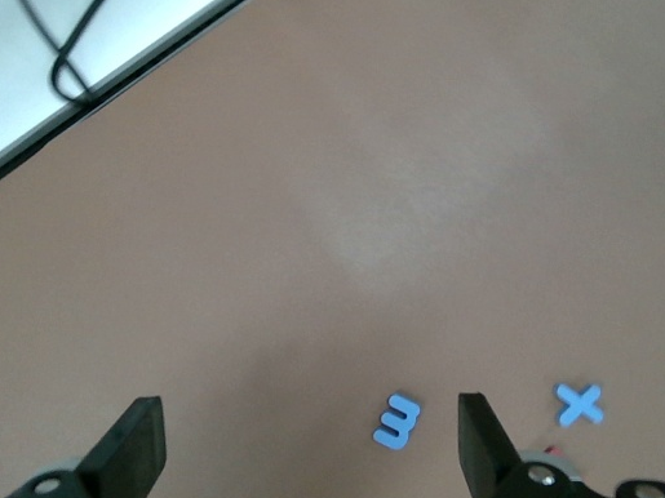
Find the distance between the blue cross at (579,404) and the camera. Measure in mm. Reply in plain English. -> Roughly 363 millimetres.
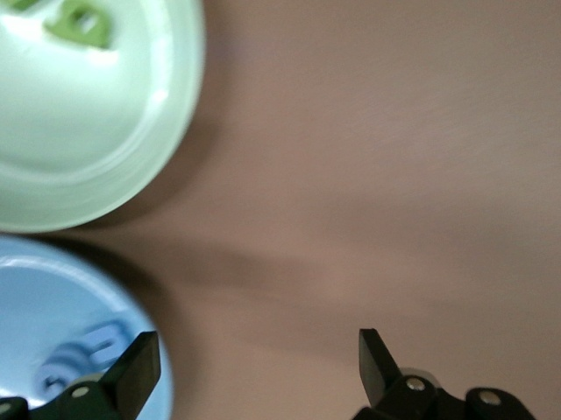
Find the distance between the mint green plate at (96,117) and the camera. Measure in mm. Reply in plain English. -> Roughly 201 millimetres.
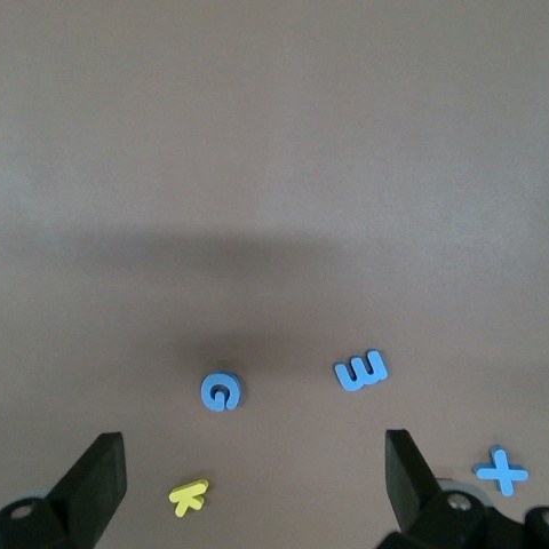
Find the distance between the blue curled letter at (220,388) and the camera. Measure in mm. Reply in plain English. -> Roughly 362 millimetres.
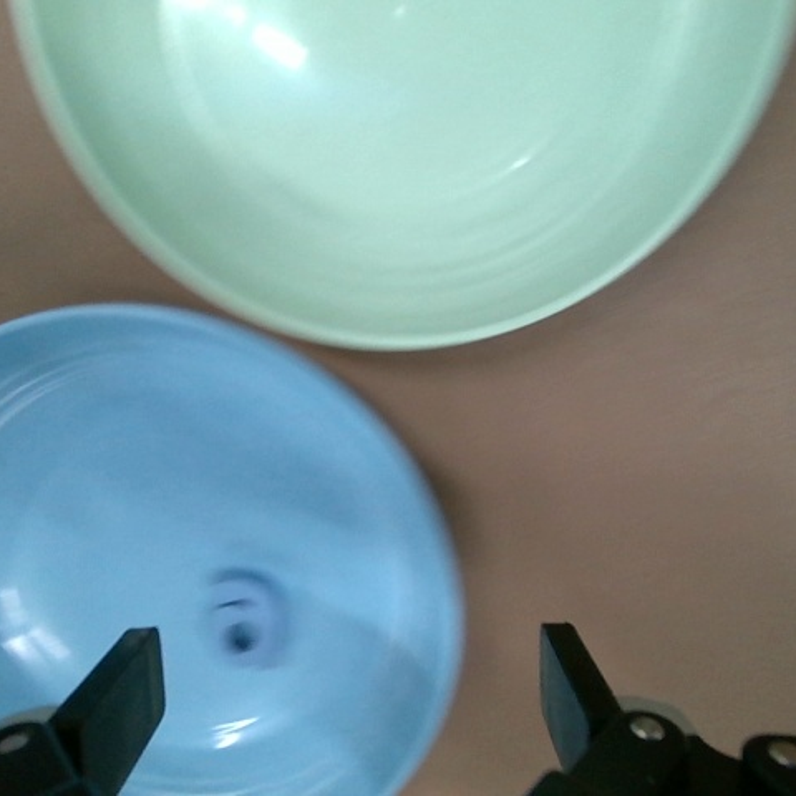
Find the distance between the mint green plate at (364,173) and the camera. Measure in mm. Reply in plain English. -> Roughly 199 millimetres.
